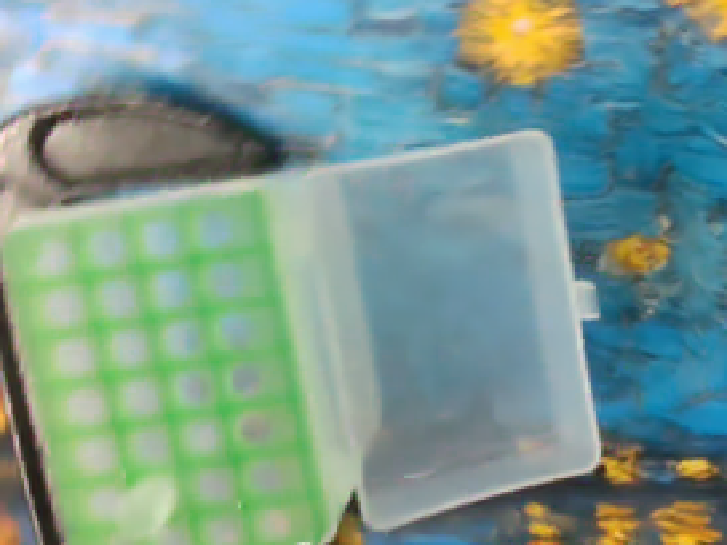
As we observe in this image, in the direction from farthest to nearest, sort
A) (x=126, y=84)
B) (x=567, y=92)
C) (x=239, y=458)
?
(x=126, y=84) → (x=567, y=92) → (x=239, y=458)

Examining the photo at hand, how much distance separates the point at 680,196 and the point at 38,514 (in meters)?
0.316

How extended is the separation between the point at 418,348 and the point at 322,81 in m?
0.122

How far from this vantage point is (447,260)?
0.523m

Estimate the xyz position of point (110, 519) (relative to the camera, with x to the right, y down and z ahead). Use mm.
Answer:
(-83, 82, 426)

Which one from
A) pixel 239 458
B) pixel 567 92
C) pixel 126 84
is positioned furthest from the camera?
pixel 126 84

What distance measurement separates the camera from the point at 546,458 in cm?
43.5

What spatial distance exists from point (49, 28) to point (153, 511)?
0.226 meters

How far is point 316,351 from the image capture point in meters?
0.407

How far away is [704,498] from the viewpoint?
525 mm

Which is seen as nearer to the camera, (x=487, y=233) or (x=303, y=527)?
(x=303, y=527)

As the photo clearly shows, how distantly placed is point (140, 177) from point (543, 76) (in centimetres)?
17.6

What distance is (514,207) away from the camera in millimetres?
515

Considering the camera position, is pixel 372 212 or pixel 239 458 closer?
pixel 239 458

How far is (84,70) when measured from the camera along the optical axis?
54.0cm

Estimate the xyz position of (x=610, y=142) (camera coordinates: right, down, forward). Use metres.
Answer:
(0.105, -0.055, 0.506)

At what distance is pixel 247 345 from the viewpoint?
0.407 metres

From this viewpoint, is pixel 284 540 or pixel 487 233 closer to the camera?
pixel 284 540

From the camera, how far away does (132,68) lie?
1.758ft

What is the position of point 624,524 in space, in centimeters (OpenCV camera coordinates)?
(11.6, 11.3, 53.3)

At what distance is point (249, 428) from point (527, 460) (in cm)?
10.0

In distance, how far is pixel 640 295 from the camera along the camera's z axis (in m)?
0.515

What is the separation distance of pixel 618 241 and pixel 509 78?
85mm
